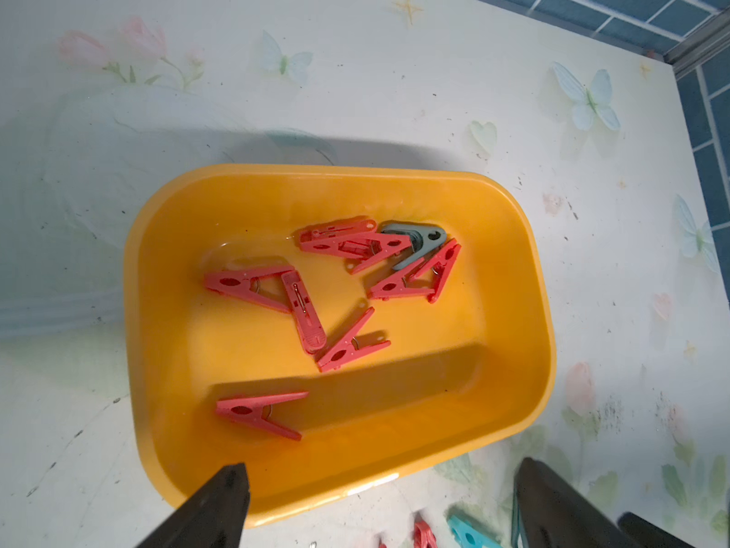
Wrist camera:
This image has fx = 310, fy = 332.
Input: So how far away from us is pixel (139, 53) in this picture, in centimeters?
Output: It's 22.7 cm away.
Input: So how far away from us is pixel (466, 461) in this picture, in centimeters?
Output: It's 24.1 cm away.
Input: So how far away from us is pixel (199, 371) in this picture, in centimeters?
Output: It's 19.6 cm away.
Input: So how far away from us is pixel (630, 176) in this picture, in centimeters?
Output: It's 37.8 cm away.
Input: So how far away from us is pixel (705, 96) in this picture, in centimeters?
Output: It's 46.6 cm away.
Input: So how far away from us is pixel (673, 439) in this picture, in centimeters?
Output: It's 32.0 cm away.
